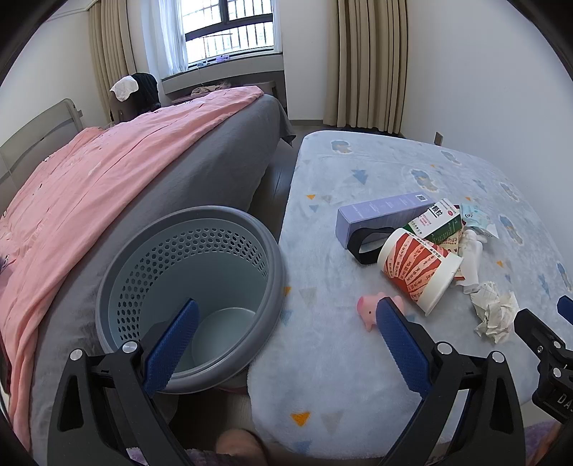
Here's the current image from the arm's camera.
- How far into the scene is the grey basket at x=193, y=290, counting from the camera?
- roughly 0.409 m
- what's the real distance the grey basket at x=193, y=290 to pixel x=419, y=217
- roughly 0.416 m
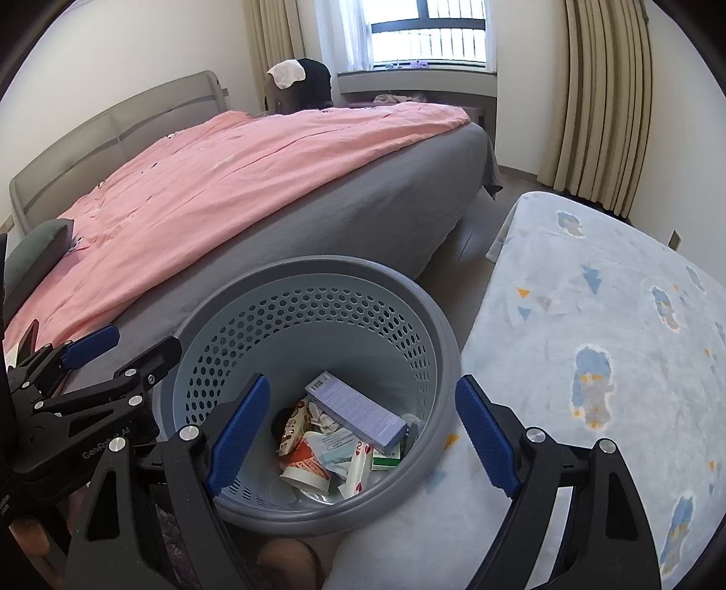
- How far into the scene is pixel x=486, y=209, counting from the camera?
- roughly 1.324 m
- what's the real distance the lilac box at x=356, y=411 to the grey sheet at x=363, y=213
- roughly 0.296 m
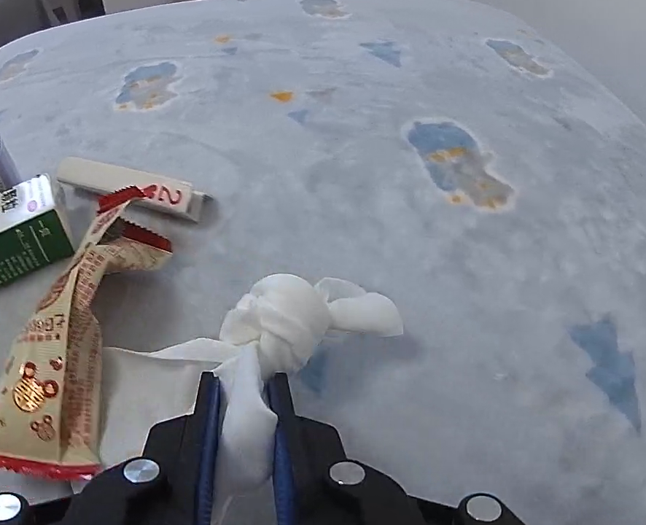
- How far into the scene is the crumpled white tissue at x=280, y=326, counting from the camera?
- roughly 0.126 m
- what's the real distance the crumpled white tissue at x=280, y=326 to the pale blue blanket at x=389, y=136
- roughly 0.174 m
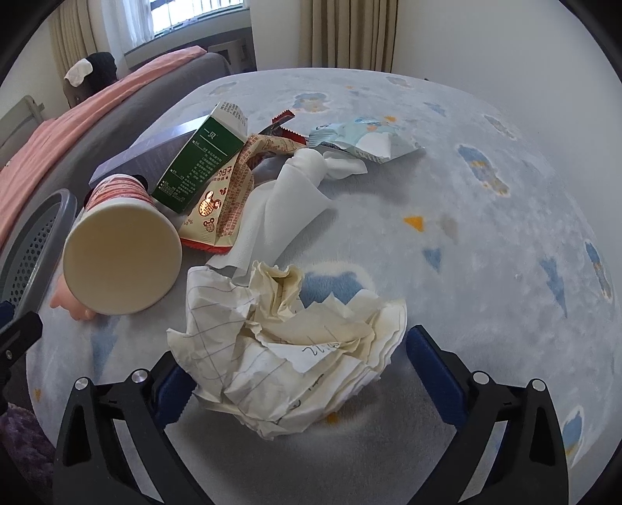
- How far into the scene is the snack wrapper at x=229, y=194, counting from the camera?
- roughly 0.136 m
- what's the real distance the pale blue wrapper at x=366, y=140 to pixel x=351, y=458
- roughly 0.181 m
